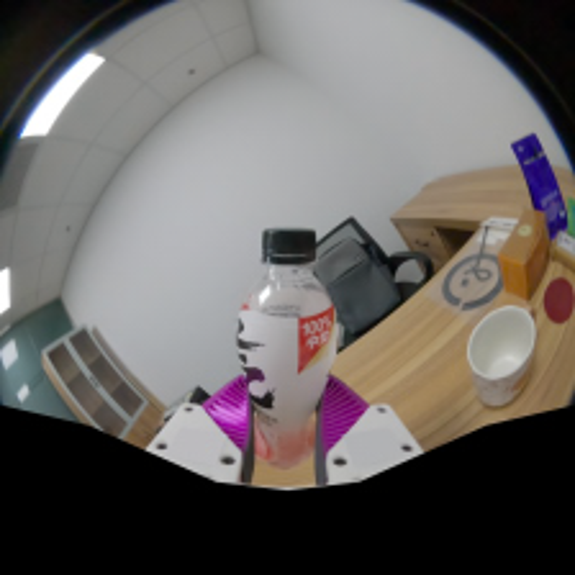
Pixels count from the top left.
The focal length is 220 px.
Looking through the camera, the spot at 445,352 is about 0.27 meters away.
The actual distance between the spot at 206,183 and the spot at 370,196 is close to 1.20 meters.
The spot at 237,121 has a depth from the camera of 1.33 meters.
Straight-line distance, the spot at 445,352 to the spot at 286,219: 1.38 meters.
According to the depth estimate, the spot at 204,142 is 1.37 meters from the camera.
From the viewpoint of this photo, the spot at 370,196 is 1.43 meters away.
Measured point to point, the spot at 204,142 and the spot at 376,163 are 1.30 meters apart.
